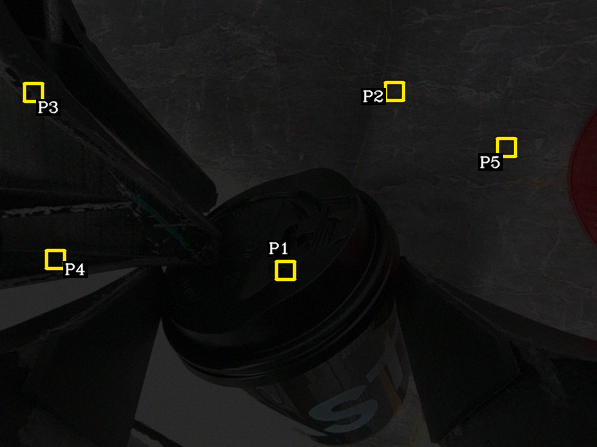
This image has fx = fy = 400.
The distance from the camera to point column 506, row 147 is 21.1 cm.
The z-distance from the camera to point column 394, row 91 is 22.0 cm.
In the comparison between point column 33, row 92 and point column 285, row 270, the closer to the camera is point column 33, row 92.
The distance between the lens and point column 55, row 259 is 11.3 cm.
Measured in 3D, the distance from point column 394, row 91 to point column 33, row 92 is 17.7 cm.
